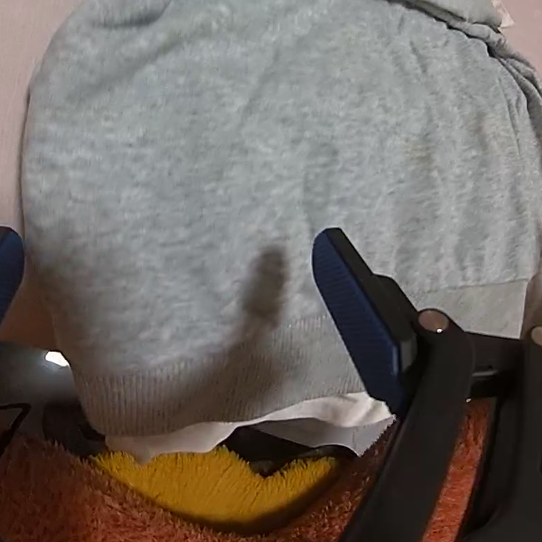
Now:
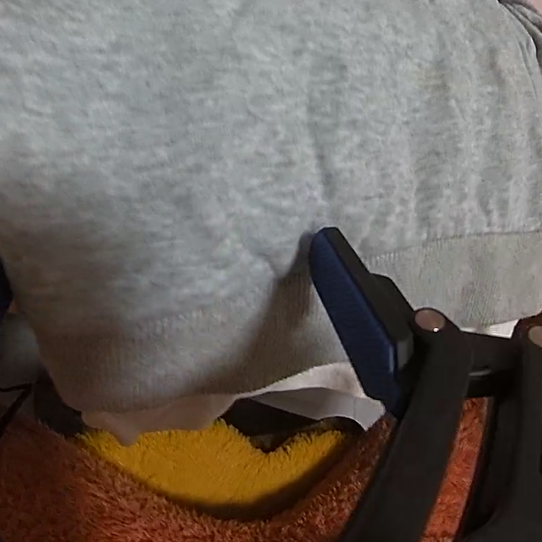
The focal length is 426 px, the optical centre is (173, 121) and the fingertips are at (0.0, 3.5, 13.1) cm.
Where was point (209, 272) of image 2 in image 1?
[218, 327]
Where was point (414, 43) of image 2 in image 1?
[402, 120]
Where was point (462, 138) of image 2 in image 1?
[442, 205]
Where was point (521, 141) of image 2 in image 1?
[500, 201]
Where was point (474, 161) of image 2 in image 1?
[453, 223]
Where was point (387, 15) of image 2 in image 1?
[379, 96]
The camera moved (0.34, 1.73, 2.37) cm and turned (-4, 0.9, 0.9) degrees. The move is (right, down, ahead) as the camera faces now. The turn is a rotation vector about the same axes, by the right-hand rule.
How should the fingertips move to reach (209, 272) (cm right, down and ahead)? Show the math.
Match in image 1: (218, 327)
Lens distortion: too large to triangulate
Depth: about 10.0 cm
Right of the camera: about 0.9 cm
Down from the camera: about 3.7 cm
Offset = (right, down, depth) - fingertips = (0.9, 3.7, 10.0) - (0.0, 3.5, 13.1) = (0.9, 0.2, -3.1) cm
Would closing now pinch that exact spot? maybe
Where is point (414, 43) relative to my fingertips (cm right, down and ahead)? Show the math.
Match in image 1: (402, 120)
Lens distortion: too large to triangulate
Depth: about 15.8 cm
Right of the camera: about 10.2 cm
Down from the camera: about -3.3 cm
Offset = (right, down, depth) - fingertips = (10.2, -3.3, 15.8) - (0.0, 3.5, 13.1) = (10.2, -6.8, 2.7) cm
Would closing now pinch that exact spot? no
